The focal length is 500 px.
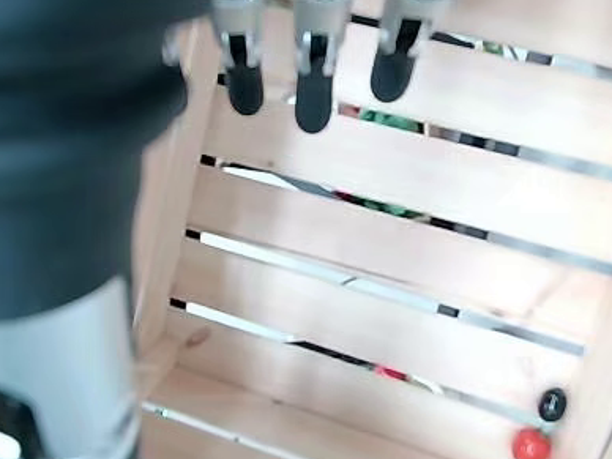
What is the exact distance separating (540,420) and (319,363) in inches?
6.24

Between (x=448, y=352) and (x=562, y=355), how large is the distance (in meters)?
0.07

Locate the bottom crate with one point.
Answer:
(426, 221)

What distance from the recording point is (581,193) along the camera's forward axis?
352 mm

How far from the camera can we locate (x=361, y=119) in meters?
0.36

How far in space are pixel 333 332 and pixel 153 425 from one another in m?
0.15

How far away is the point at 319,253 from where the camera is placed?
38.1 centimetres

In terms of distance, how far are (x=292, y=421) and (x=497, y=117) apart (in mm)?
261

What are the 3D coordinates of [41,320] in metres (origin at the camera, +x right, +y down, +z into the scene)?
(-0.032, 0.011, 0.057)

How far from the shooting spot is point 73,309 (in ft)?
0.19

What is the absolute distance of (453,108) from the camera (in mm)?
352

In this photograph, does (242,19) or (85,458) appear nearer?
(85,458)

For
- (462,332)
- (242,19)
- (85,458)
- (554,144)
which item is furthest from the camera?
(462,332)

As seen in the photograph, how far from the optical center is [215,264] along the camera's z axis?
1.287 ft

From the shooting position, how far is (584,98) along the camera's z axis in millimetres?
340

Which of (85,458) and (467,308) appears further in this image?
(467,308)

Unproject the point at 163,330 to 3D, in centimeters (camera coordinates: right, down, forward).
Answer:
(-11.9, 8.5, 40.5)

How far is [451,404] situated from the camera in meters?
0.39
